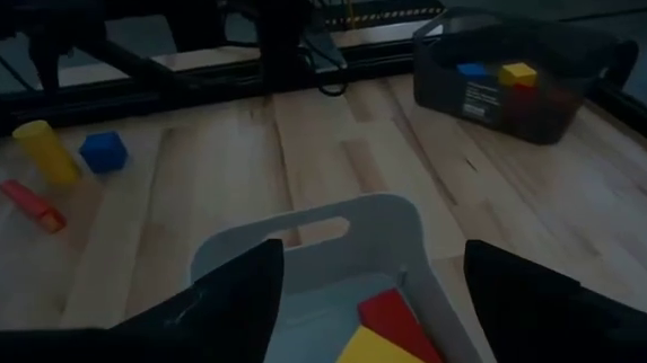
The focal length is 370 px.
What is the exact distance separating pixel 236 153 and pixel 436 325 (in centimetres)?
27.9

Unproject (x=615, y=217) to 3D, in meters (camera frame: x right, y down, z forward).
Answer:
(0.257, 0.031, 0.306)

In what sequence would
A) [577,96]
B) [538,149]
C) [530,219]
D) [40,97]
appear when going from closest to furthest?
[530,219], [577,96], [538,149], [40,97]

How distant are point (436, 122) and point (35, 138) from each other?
0.41m

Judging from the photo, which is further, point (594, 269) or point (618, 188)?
point (618, 188)

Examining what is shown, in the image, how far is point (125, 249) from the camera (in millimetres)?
322

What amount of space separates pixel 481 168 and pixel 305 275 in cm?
21.8

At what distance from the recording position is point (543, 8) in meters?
3.00

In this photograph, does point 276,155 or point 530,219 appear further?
point 276,155

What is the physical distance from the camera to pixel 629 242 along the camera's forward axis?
285mm

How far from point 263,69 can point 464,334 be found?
410 mm

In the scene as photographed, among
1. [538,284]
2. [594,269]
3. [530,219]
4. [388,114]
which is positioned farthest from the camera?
[388,114]

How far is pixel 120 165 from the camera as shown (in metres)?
0.41

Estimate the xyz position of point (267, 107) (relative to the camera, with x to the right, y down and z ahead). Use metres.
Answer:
(-0.072, -0.095, 0.480)

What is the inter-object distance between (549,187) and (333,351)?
255mm

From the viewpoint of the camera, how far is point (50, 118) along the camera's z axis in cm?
47.0

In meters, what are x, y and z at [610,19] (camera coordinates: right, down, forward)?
(2.269, -1.284, 2.796)

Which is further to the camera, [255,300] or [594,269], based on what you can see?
[594,269]

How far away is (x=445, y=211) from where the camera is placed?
32.7 centimetres

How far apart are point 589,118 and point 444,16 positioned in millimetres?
223

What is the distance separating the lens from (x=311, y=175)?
1.238 feet

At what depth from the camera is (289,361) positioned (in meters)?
0.24

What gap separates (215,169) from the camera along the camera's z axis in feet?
1.29
